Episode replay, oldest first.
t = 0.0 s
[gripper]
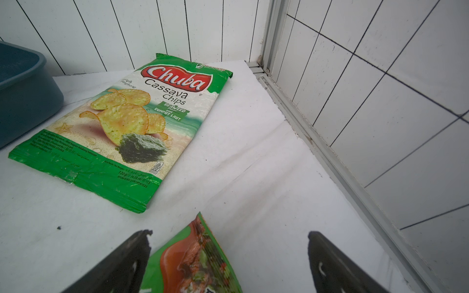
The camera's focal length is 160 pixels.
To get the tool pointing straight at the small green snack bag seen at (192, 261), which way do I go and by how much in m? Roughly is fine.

0.03 metres left, 0.05 metres down

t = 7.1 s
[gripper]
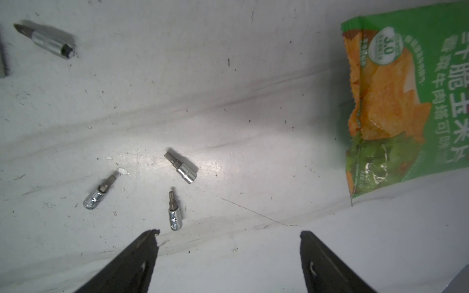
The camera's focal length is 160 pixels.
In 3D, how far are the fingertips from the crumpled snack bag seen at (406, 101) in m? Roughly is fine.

About 0.15 metres

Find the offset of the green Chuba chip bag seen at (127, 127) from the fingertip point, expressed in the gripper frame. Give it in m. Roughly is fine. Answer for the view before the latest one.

0.14 metres left, 0.01 metres up, 0.15 metres forward

